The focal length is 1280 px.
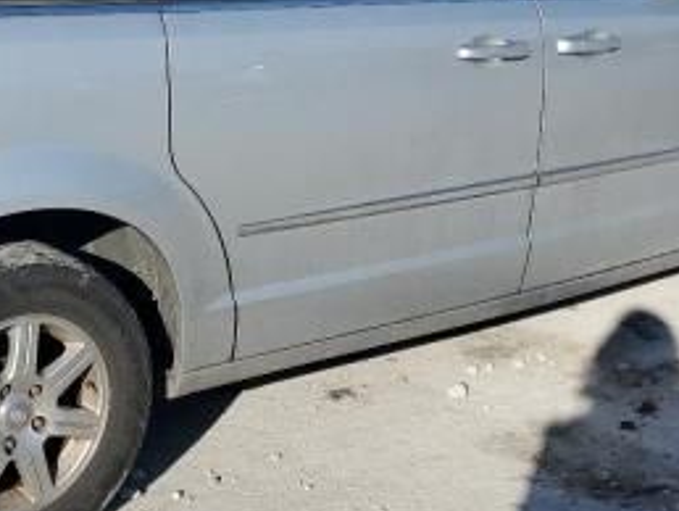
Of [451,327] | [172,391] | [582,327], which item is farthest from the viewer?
[582,327]

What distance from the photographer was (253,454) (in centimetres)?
374

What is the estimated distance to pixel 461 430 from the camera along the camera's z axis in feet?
12.9

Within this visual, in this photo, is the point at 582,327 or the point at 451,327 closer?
the point at 451,327

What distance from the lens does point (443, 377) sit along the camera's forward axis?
432cm

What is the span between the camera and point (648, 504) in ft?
11.7

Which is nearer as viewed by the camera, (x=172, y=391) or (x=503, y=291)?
(x=172, y=391)

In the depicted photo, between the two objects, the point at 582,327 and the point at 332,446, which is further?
the point at 582,327

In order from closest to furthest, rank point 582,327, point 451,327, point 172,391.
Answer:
1. point 172,391
2. point 451,327
3. point 582,327

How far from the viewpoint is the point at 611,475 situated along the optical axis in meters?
3.72

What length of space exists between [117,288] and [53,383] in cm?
29

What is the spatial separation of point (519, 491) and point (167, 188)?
4.26 ft

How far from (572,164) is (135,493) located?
1662mm

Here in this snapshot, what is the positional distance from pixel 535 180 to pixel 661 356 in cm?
98

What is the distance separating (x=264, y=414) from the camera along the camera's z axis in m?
4.00

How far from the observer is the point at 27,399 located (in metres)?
3.02

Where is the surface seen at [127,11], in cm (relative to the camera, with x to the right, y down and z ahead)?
(-50, -58, 298)

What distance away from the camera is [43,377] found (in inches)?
120

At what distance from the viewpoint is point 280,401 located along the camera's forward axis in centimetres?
410

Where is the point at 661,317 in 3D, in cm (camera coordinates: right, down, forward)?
(117, 22, 493)

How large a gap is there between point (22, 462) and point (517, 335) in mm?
2163

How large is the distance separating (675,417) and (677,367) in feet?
1.35

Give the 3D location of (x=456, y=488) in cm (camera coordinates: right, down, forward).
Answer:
(31, 62, 360)
